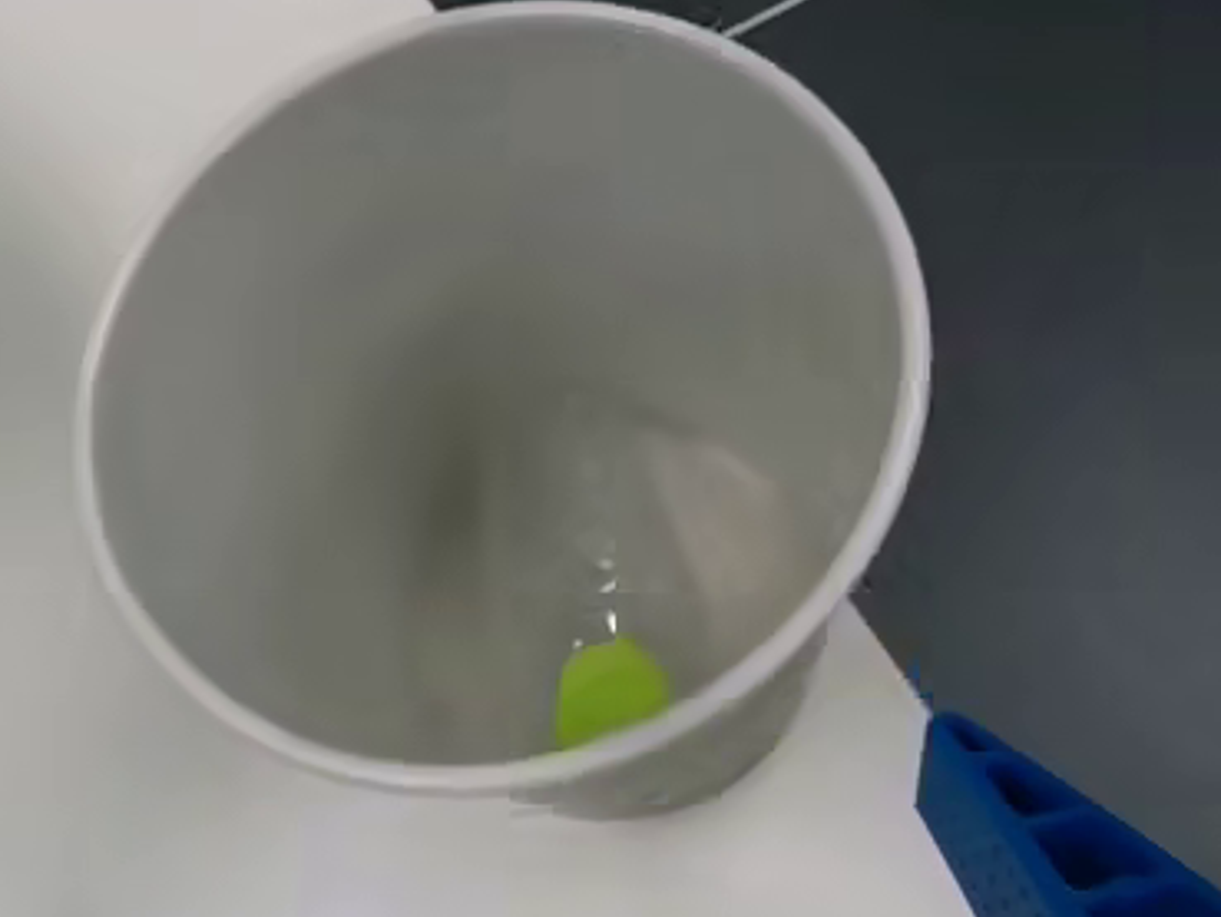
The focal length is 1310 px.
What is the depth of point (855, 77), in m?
1.444
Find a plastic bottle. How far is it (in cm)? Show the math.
Position in the image: (607, 663)
Edge pixels: (570, 572), (686, 575)
Size in pixels = √((686 - 570)² + (575 - 572)²) = 116 px
Physical size ≈ 4.5 cm
Distance from the camera = focal length × physical size / size in pixels = 1310 × 4.5 / 116 = 50.8 cm
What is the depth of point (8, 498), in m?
0.612
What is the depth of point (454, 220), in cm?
41.6
